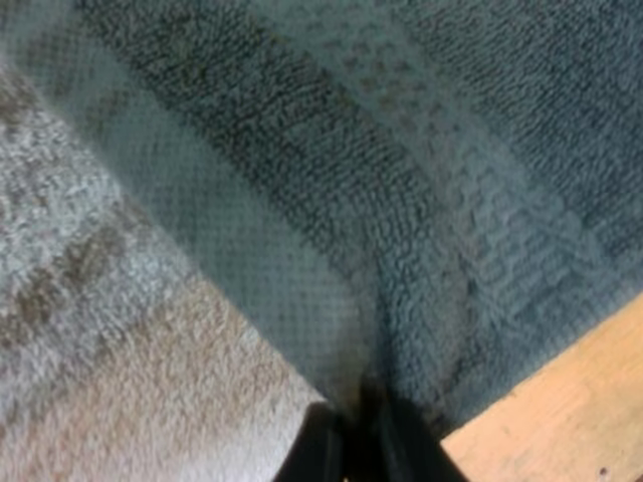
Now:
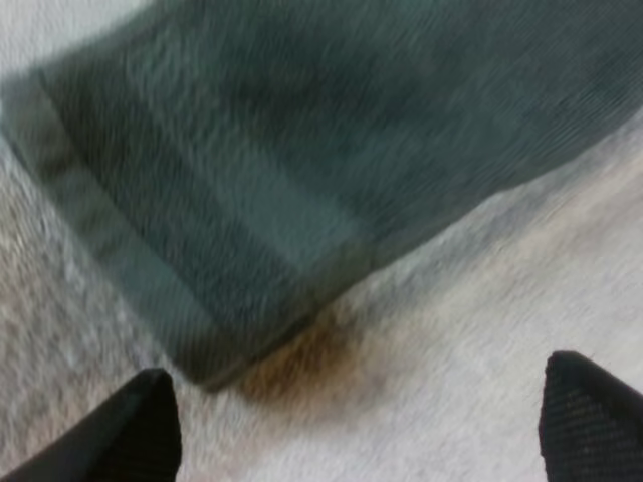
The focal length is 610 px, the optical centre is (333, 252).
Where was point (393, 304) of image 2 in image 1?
out of view
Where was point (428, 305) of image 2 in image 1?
out of view
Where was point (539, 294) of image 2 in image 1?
out of view
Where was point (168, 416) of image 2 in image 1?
on the gripper
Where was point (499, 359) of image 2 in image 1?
out of view
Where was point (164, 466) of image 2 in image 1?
on the gripper
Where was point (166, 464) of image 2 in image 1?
on the gripper
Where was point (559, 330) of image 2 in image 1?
out of view
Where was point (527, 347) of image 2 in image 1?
out of view
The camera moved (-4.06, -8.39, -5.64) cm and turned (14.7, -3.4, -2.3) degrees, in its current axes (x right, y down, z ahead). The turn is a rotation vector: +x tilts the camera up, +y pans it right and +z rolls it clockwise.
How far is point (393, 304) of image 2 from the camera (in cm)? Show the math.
In image 1: out of view, so can't triangulate
Depth ≈ 23.5 cm
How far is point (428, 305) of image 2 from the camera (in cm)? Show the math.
In image 1: out of view, so can't triangulate
Depth ≈ 23.7 cm
